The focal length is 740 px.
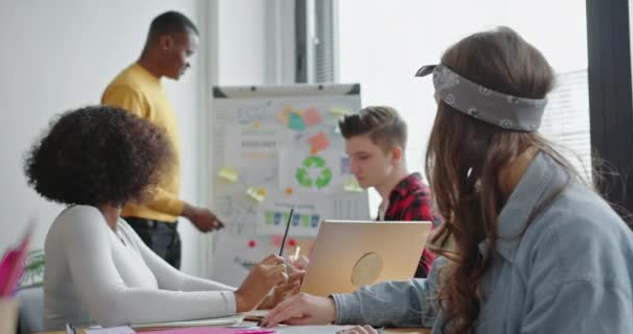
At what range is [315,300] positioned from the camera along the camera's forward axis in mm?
1442

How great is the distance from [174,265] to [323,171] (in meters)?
0.77

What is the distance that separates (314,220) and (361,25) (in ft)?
3.59

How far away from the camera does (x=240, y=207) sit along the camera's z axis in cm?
344

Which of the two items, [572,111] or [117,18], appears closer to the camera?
[572,111]

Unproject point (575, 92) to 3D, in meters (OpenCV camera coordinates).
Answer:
(0.91, -0.26, 2.61)

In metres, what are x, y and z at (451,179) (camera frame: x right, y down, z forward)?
(0.21, 0.02, 1.17)

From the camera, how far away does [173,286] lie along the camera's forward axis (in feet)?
6.61

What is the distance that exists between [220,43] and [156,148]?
2.08m

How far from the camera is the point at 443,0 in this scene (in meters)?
3.34

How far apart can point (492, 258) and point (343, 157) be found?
7.26 feet

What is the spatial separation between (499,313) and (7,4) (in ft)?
8.34

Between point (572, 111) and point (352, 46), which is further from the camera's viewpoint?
point (352, 46)

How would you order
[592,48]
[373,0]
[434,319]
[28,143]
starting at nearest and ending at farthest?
[434,319], [592,48], [28,143], [373,0]

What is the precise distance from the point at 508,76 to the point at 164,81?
2805mm

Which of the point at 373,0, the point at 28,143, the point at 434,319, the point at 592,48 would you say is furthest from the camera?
the point at 373,0

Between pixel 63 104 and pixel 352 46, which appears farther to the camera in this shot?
pixel 352 46

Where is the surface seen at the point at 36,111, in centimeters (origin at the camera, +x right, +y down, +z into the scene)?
(-115, -23, 305)

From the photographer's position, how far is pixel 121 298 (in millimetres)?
1576

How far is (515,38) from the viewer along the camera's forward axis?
3.77 ft

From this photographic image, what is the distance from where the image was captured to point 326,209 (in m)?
3.33

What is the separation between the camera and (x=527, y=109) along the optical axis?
44.5 inches

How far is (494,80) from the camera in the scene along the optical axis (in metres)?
1.14
